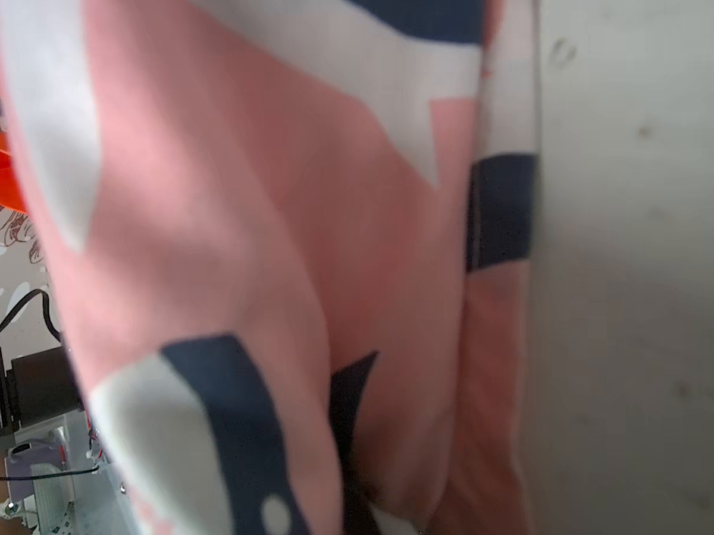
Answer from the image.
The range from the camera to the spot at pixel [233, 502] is 5.6 cm.
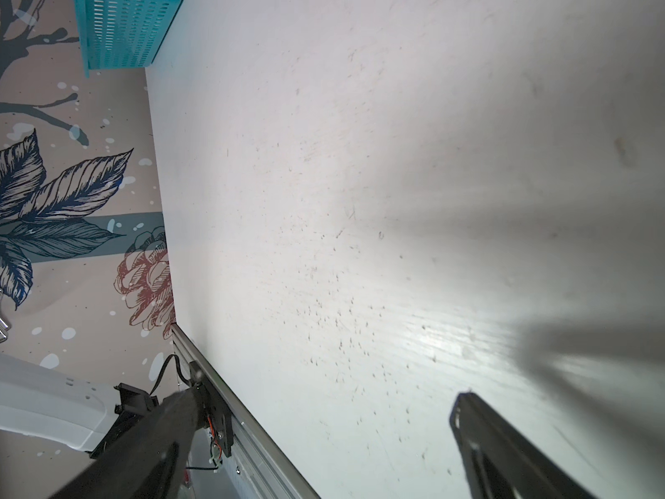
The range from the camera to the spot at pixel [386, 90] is 13.7 cm.
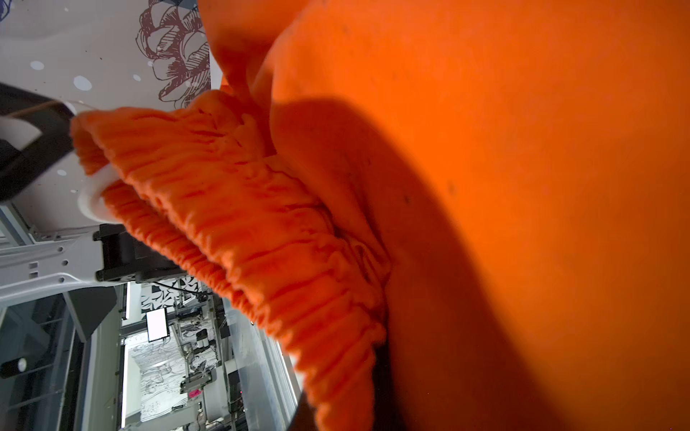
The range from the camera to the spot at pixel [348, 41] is 5.4 cm.
